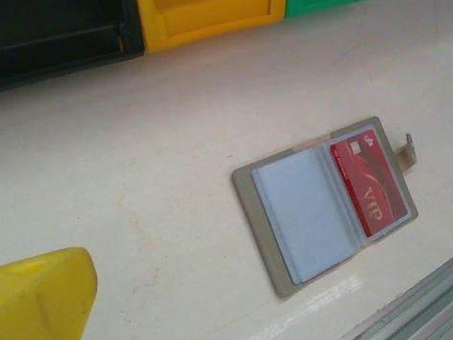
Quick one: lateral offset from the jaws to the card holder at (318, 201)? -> 3.1 cm right to line up with the card holder at (318, 201).
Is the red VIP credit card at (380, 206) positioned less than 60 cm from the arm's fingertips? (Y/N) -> Y
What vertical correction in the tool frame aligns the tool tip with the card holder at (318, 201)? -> The up/down offset of the card holder at (318, 201) from the tool axis, in the gripper's own frame, is 12.2 cm down.
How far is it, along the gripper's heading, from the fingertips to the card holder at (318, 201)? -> 18.7 cm or so.
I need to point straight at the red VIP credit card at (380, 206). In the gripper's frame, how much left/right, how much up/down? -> The alignment correction needed for the red VIP credit card at (380, 206) in the tool frame is 8.9 cm right and 14.0 cm down.
